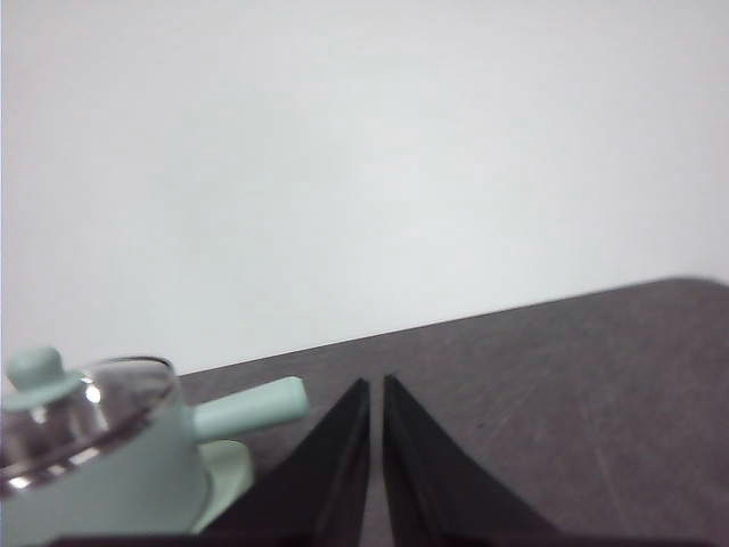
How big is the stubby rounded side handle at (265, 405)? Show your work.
Physical size ≈ 7.8 cm
Edge pixels: (194, 427), (305, 393)
Size in pixels = √((305 − 194)² + (427 − 393)²) = 116 px
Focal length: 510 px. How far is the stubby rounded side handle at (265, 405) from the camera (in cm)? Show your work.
Depth = focal length × physical size / size in pixels = 510 × 7.8 / 116 = 34.3 cm
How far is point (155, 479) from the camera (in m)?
0.317
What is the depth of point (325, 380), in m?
0.660
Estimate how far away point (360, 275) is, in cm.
75.0
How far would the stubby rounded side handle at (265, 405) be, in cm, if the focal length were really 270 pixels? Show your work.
Depth = focal length × physical size / size in pixels = 270 × 7.8 / 116 = 18.2 cm
